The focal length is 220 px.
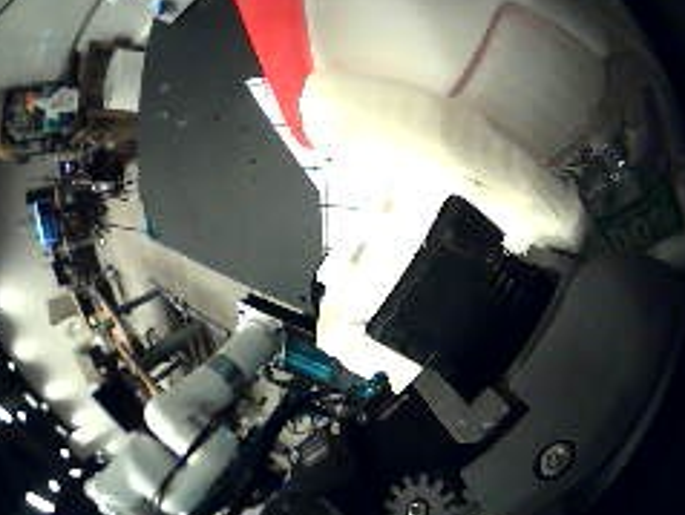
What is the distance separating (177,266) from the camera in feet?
5.734

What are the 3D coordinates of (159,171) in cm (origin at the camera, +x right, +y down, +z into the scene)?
(-41.2, -19.3, 36.3)

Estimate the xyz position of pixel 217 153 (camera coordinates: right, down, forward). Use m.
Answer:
(-0.206, -0.173, 0.301)

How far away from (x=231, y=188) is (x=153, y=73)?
0.411 m

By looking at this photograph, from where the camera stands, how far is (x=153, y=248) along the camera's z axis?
1.833 metres

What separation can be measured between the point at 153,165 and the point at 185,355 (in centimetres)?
308.6

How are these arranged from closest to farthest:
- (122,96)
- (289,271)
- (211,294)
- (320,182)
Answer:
1. (320,182)
2. (289,271)
3. (122,96)
4. (211,294)

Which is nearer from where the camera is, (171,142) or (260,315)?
(171,142)

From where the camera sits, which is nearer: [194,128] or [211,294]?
[194,128]

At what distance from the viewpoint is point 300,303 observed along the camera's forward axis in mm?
350

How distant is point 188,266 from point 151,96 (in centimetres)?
174.0

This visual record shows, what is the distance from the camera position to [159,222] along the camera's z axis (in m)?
0.420

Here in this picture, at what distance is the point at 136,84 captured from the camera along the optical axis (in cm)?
46.6

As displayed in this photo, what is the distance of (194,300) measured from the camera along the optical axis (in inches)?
71.93

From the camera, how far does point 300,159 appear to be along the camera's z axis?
0.259m

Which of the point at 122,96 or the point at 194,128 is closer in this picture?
the point at 194,128

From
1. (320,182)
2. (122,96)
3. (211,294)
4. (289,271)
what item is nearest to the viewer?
(320,182)

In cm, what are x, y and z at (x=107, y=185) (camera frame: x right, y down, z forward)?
(-287.8, -83.3, 162.3)

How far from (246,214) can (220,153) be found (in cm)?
11.5

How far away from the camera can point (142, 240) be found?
1.881m

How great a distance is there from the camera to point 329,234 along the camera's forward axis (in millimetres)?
272

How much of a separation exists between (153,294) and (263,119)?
8.800 ft

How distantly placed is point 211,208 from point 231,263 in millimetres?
110
